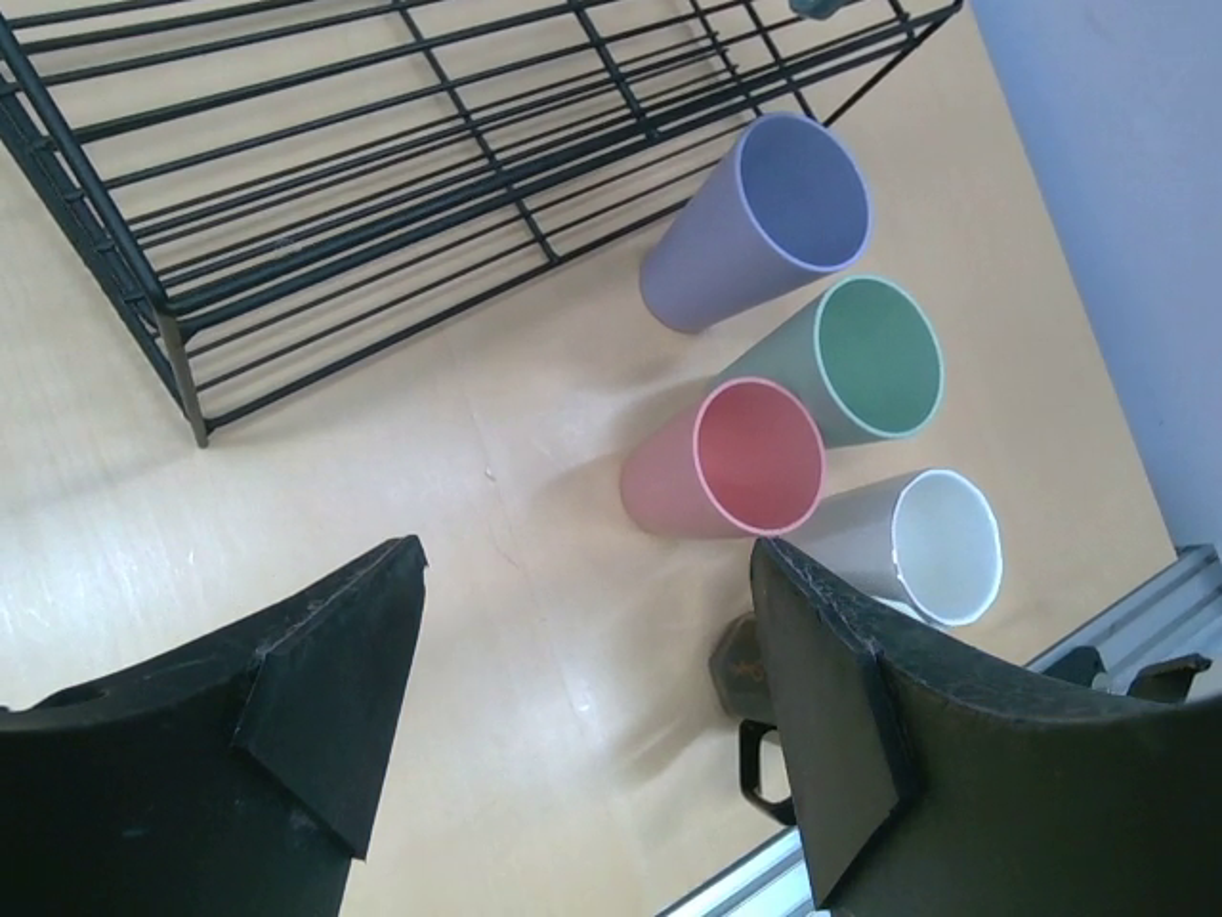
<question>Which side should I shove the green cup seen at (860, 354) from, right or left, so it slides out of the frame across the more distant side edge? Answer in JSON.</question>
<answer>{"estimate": "right"}</answer>
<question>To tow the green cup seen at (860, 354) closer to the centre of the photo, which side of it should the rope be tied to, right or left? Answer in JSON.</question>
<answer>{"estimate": "left"}</answer>
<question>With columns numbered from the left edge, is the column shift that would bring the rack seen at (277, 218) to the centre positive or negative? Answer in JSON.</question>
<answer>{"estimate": "positive"}</answer>
